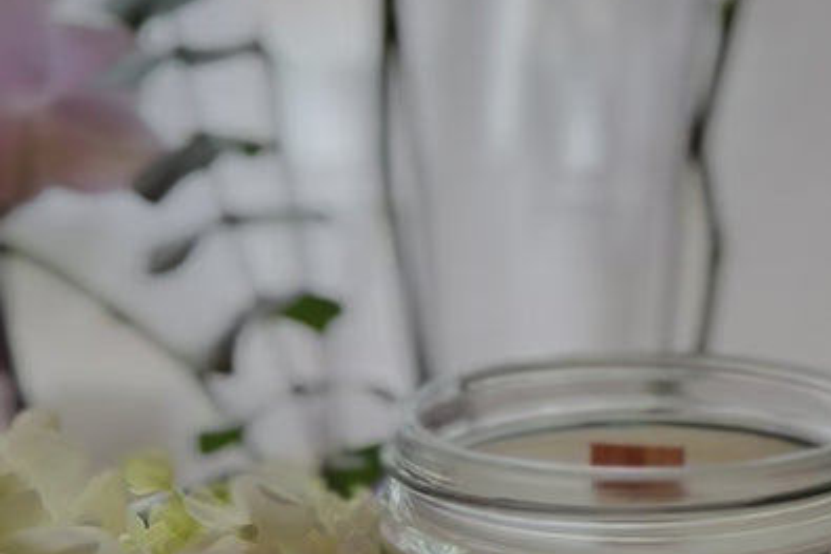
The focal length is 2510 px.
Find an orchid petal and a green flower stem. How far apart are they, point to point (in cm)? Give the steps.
Orchid petal: pixel (87, 144), depth ≈ 60.2 cm
Green flower stem: pixel (211, 169), depth ≈ 65.4 cm
Offset in the image plane ≈ 2.2 cm
Depth offset = 65.4 - 60.2 = 5.2 cm
Distance = sqrt(offset in the image plane^2 + depth offset^2) = sqrt(2.2^2 + 5.2^2) = 5.6 cm
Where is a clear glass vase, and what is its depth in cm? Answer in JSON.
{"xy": [560, 95], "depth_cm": 71.4}
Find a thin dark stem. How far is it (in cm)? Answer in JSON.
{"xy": [710, 116], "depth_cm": 68.6}
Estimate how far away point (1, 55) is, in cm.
59.0
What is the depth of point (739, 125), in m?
0.74
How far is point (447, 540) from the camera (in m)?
0.50
